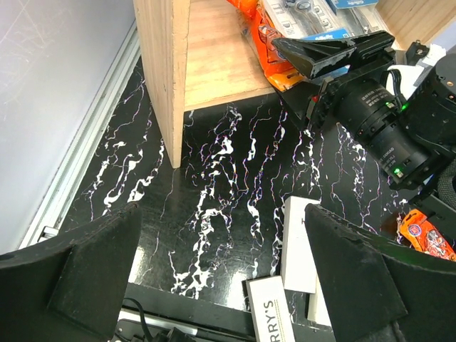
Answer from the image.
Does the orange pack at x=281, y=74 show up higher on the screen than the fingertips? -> yes
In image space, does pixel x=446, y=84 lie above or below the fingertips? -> above
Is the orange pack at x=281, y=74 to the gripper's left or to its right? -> right
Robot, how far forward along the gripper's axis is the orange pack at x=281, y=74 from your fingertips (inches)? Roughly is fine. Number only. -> 10
